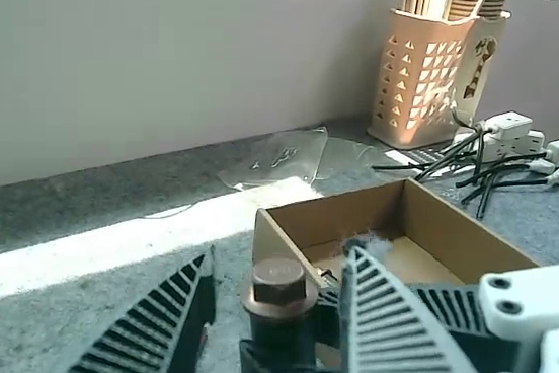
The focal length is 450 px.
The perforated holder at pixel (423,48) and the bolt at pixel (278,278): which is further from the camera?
perforated holder

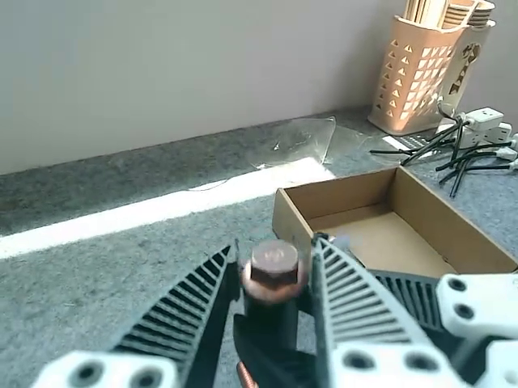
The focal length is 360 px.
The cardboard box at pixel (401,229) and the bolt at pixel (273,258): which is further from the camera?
cardboard box

